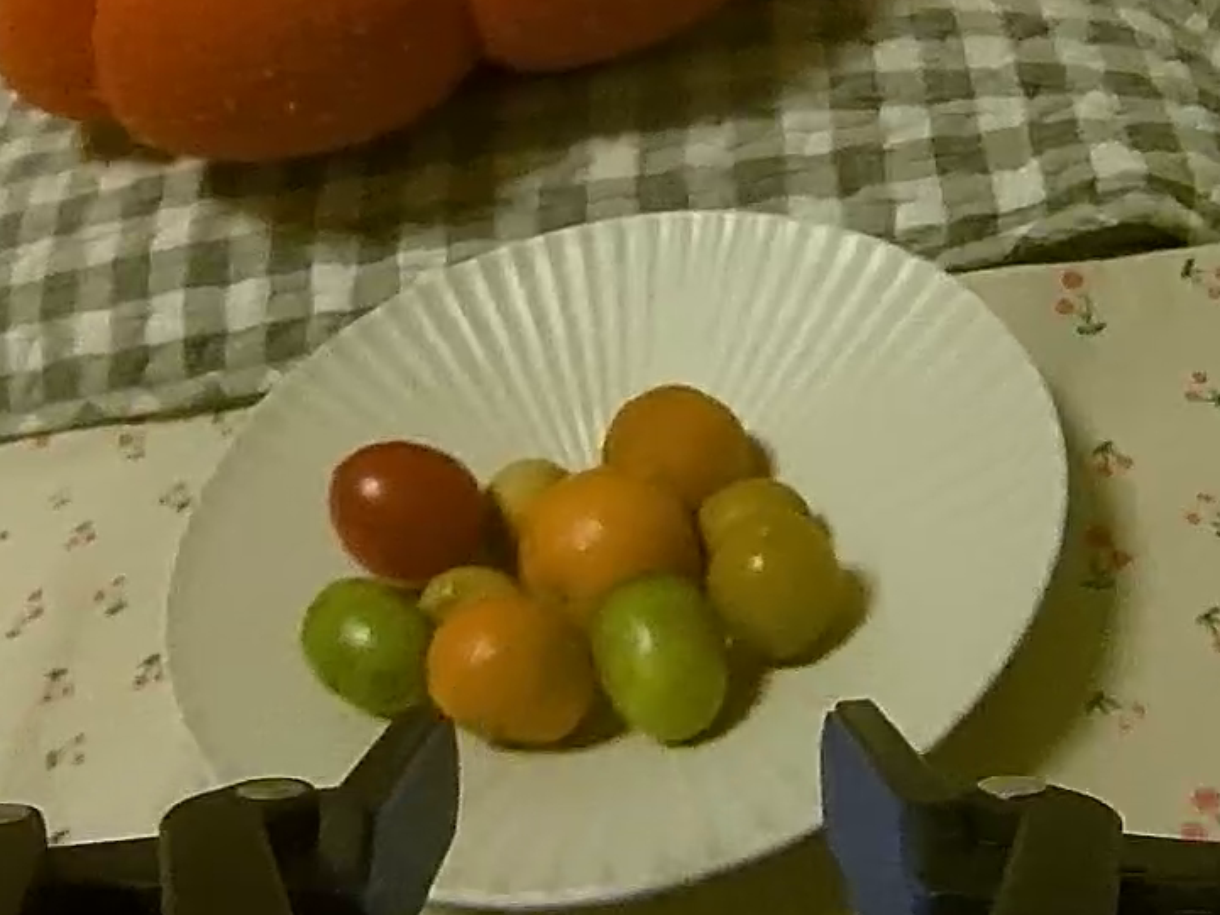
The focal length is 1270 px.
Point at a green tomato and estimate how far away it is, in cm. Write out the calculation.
Pixel: (362, 631)
Edge pixels: (342, 698), (395, 590)
Size in pixels = sqrt((395 - 342)^2 + (698 - 590)^2) = 120 px
Physical size: about 2.7 cm
Distance from the camera = focal length * physical size / size in pixels = 1270 * 2.7 / 120 = 28.6 cm
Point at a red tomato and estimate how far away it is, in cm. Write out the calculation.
Pixel: (408, 509)
Edge pixels: (330, 513), (486, 513)
Size in pixels = 486 - 330 = 156 px
Physical size: about 3.7 cm
Distance from the camera = focal length * physical size / size in pixels = 1270 * 3.7 / 156 = 30.1 cm
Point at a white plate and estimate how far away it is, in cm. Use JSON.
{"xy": [879, 386], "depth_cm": 31.0}
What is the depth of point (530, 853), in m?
0.229
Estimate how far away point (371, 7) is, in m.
0.350
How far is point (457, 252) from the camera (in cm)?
38.8
